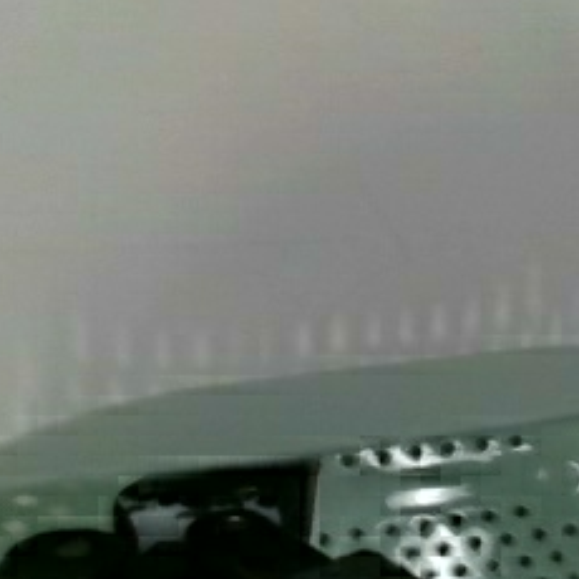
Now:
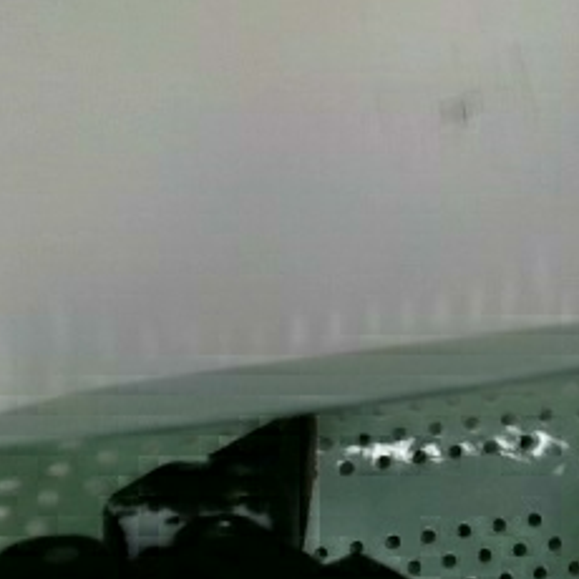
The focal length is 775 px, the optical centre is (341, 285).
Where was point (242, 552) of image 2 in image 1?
on the gripper
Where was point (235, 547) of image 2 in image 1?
on the gripper
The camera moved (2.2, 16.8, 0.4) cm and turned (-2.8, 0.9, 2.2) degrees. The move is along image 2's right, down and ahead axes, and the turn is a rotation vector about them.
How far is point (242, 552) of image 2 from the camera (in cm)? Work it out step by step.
In image 1: it moves with the camera, so can't triangulate
Estimated depth: about 9.7 cm
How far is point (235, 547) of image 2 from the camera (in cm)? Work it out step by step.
In image 1: it moves with the camera, so can't triangulate
Estimated depth: about 9.8 cm
